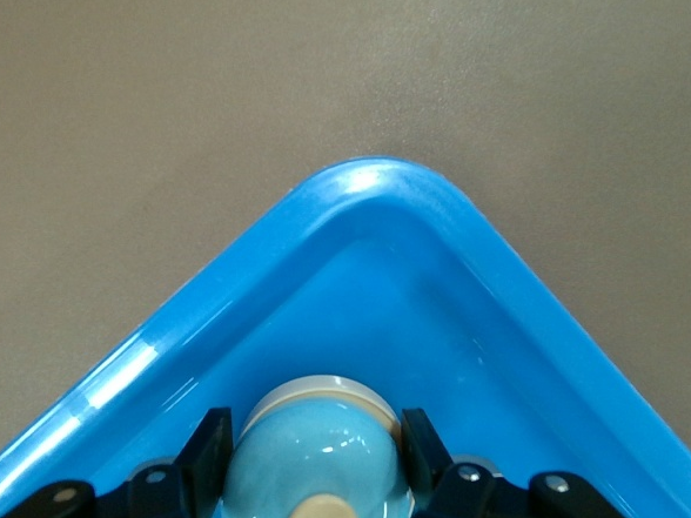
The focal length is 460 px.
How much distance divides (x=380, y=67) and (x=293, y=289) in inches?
3.52

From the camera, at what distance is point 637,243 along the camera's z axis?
0.571 feet

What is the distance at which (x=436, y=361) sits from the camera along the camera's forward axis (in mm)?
169

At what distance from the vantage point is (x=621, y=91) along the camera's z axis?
0.571ft

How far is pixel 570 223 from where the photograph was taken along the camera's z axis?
17.3cm

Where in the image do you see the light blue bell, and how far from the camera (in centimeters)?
[314, 458], 12.5 centimeters

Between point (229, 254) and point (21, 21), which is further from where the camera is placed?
point (21, 21)

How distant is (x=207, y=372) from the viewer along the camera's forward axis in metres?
0.164

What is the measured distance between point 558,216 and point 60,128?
19.0 cm

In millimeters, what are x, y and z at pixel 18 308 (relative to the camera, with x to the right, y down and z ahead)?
(-121, 18, 167)

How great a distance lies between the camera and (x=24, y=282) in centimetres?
16.7

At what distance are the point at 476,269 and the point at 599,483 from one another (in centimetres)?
10.5

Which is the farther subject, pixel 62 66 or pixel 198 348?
pixel 62 66

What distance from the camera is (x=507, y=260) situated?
141 mm

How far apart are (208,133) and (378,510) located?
0.139 m

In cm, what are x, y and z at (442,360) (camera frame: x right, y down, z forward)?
(3.6, 3.8, 16.9)

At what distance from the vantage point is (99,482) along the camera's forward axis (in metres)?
0.163
